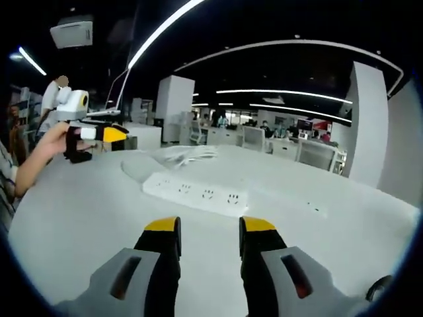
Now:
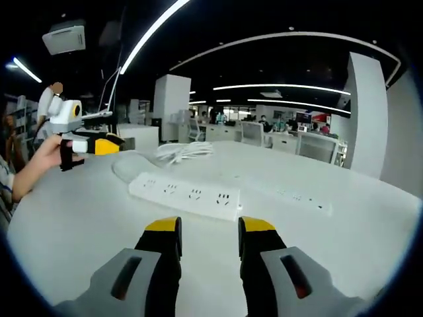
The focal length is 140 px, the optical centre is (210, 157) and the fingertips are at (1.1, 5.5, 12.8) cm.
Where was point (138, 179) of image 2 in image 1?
[151, 178]
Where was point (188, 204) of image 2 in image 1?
[201, 203]
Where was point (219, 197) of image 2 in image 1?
[230, 197]
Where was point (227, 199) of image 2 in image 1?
[237, 199]
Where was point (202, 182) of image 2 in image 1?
[210, 184]
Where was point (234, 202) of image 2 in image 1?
[242, 202]
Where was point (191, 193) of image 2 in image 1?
[204, 193]
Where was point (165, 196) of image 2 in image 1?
[180, 195]
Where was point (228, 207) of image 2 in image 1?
[237, 206]
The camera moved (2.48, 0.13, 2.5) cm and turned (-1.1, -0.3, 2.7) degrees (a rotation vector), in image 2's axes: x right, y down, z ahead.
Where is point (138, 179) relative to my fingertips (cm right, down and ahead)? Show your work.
Match in image 1: (151, 178)
Lens distortion: too large to triangulate
Depth ≈ 25.3 cm
Right of the camera ≈ -14.6 cm
Down from the camera ≈ 4.5 cm
From the fingertips = (right, down, depth) − fingertips = (-14.6, 4.5, 25.3) − (1.1, 5.5, 12.8) = (-15.7, -1.0, 12.5) cm
Between the fingers? no
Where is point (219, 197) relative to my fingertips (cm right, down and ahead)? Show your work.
Match in image 1: (230, 197)
Lens distortion: too large to triangulate
Depth ≈ 22.5 cm
Right of the camera ≈ 1.5 cm
Down from the camera ≈ 6.6 cm
From the fingertips = (right, down, depth) − fingertips = (1.5, 6.6, 22.5) − (1.1, 5.5, 12.8) = (0.4, 1.1, 9.7) cm
Between the fingers? no
